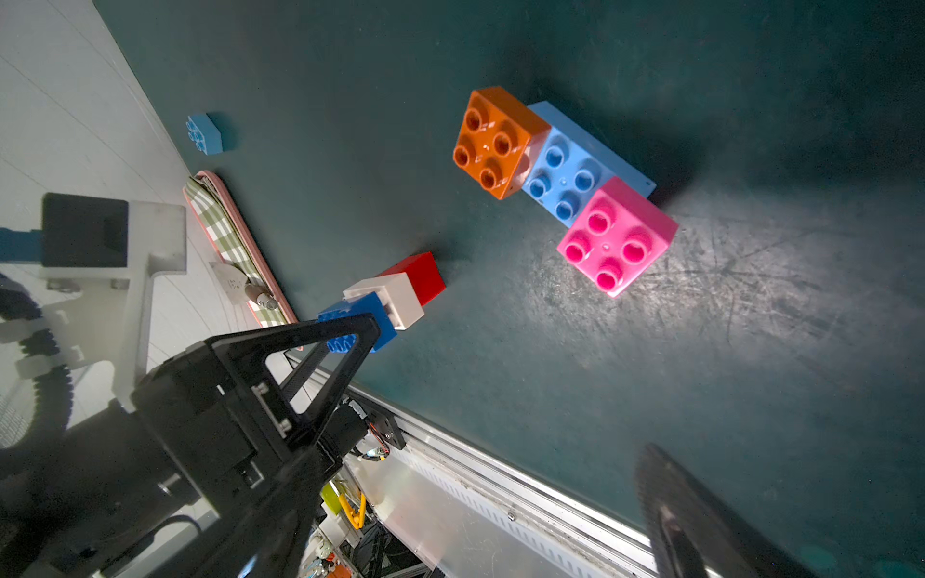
In image terms, is the pink brick near x=621, y=233 left of the end effector? no
How far the fingers are from the orange brick near x=502, y=133? 11.5cm
Before grasping, in my camera's picture, do I need to go up or down to point straight at the pink brick near x=621, y=233? up
How far off are the gripper fingertips from the light blue brick near x=576, y=165? 12.1cm
